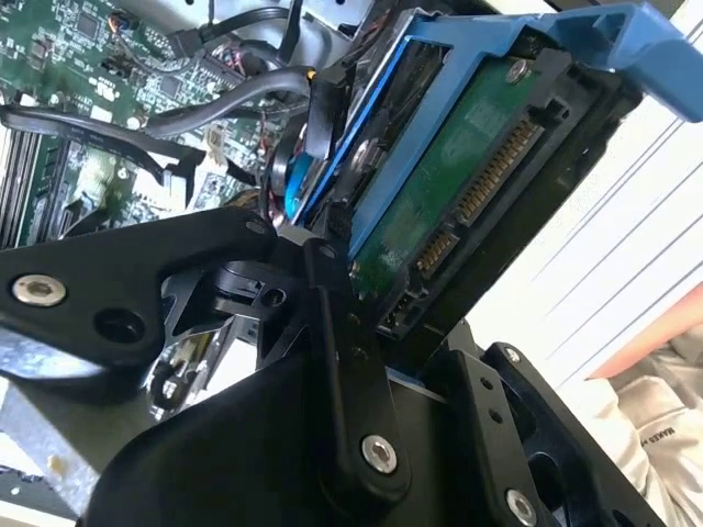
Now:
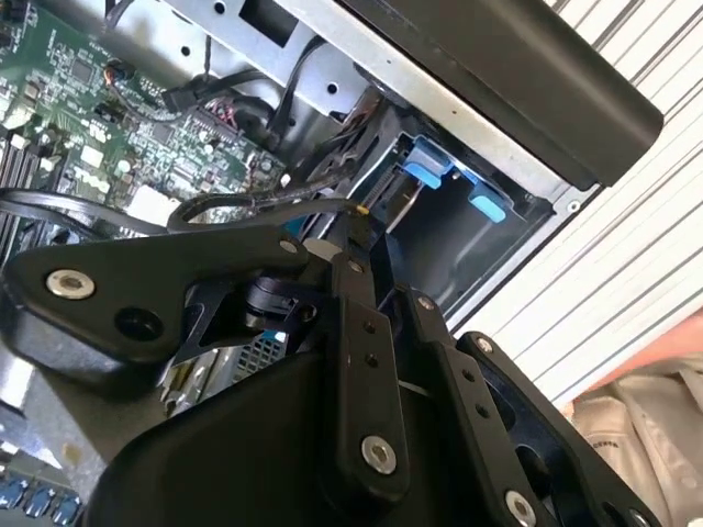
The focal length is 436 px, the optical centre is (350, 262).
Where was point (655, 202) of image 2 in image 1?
[685, 133]
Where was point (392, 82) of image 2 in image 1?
out of view
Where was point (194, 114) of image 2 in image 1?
[201, 63]
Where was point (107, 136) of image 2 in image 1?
[115, 94]
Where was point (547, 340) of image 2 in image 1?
[578, 296]
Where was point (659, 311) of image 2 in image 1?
[697, 256]
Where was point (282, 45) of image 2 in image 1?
out of view
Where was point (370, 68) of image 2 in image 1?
out of view
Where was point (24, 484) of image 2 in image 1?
hidden
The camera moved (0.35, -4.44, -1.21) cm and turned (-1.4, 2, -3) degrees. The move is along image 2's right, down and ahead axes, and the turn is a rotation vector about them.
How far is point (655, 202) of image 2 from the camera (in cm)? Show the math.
Same point in image 1: (685, 133)
Lens distortion: small
With the camera's turn undone = (685, 133) rotated by (1.4, -2, 3) degrees = (670, 142)
Parallax in y = 142 - 202 = -60 px
Pixels from centre = 142 - 262 = -120 px
Depth = (focal length · move down - pixels from centre · move ahead) / parallax = (436 · (-4.44) - (-120) · (-1.21)) / (-60) = (-1935.84 - 145.2) / (-60) = -2081.04 / (-60) = 34.7 cm
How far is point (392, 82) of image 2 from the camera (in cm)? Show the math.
Same point in image 1: out of view, so can't triangulate
Estimated depth ≈ 14.4 cm
